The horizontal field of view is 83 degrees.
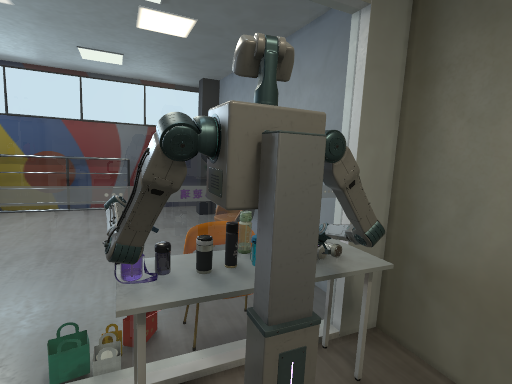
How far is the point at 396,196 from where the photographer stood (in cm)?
212.8

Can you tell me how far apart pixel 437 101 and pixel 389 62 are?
1.360 ft

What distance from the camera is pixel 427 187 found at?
6.278 ft

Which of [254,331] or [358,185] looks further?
[358,185]

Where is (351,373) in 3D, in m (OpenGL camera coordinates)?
(0.593, -1.128, -1.804)

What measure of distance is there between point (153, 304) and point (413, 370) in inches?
68.75

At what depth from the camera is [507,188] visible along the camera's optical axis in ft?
4.99

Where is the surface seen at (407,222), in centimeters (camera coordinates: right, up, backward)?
(106.9, -21.5, -205.0)

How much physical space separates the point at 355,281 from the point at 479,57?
1593 millimetres

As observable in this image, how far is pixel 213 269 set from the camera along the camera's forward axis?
56.22 inches

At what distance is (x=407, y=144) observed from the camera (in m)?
2.04

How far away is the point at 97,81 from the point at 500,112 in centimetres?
628.4

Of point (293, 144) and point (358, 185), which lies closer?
point (293, 144)

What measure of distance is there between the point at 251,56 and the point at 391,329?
2.23 meters

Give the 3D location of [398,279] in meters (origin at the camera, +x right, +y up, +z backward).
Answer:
(1.041, -0.639, -2.122)

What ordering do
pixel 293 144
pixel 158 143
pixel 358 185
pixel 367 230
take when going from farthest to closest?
pixel 367 230
pixel 358 185
pixel 158 143
pixel 293 144

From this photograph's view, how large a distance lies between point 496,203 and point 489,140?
345mm

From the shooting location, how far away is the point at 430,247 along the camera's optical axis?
1900 millimetres

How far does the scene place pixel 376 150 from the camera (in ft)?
6.71

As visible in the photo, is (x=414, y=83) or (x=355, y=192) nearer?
(x=355, y=192)

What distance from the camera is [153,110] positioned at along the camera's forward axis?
618.2 centimetres

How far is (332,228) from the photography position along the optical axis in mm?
1394

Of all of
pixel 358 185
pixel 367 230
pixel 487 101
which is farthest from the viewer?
pixel 487 101
